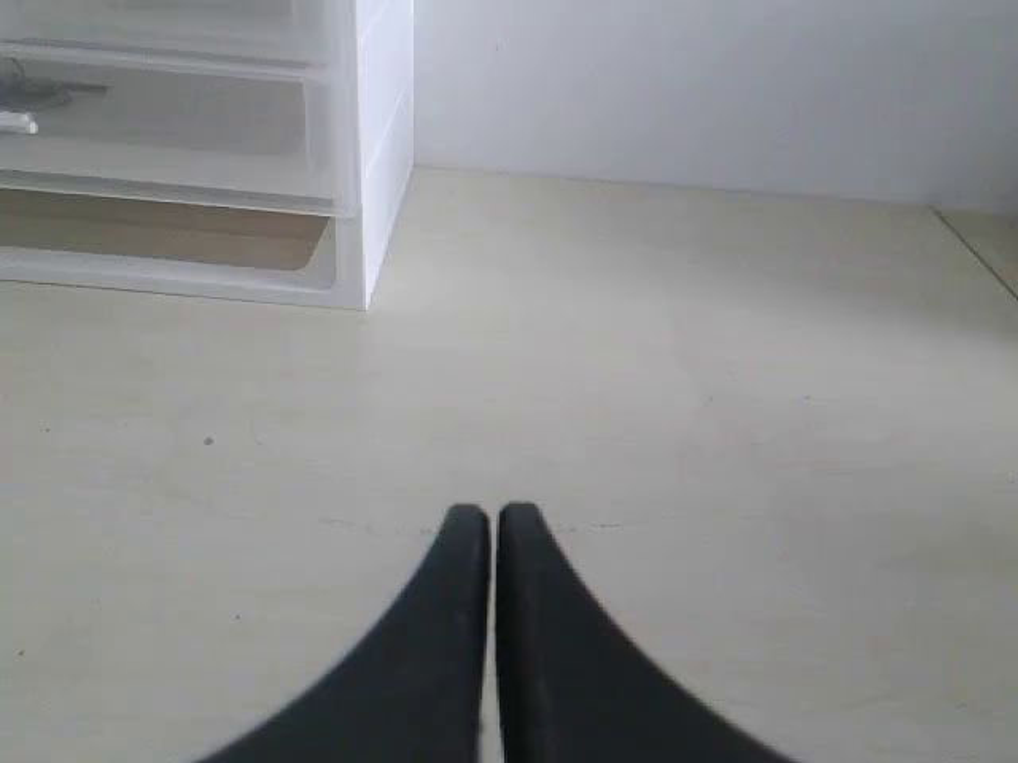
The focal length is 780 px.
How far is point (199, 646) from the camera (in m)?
0.275
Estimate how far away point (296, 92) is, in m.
0.392
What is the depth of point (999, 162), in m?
0.618
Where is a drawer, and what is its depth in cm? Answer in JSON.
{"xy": [228, 134], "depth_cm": 40.4}
